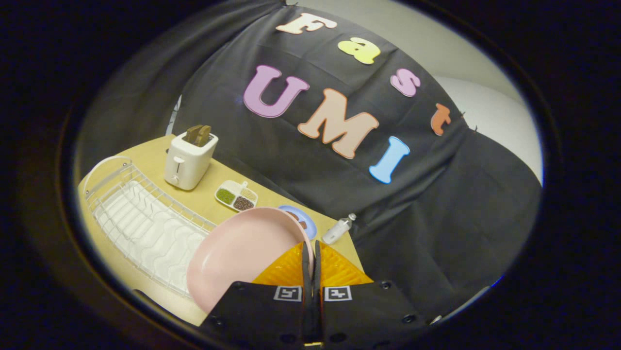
the point at (180,218) depth from viewpoint (cm): 31.0
the point at (432,160) depth from viewpoint (cm): 81.8
the point at (279,201) depth from viewpoint (cm): 72.7
the point at (394,161) depth from viewpoint (cm): 83.7
the point at (239,148) depth from viewpoint (cm): 76.2
the point at (390,205) depth from viewpoint (cm): 95.3
